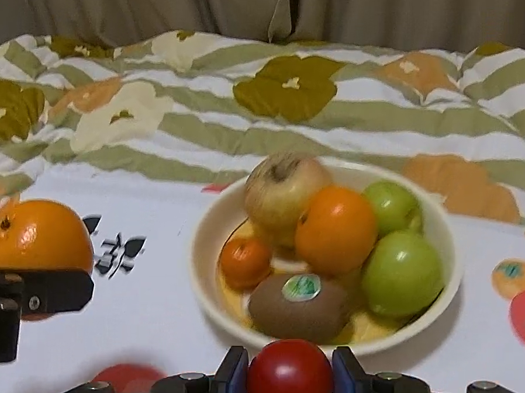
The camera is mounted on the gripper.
Is the orange at (x=337, y=230) narrow enough for a parallel gripper with a 100mm stroke? Write 1 for yes and 0 for no.
Answer:
1
which direction does the green fruit at (x=401, y=280) have to move sideways to be centered in the pic?
Answer:
left
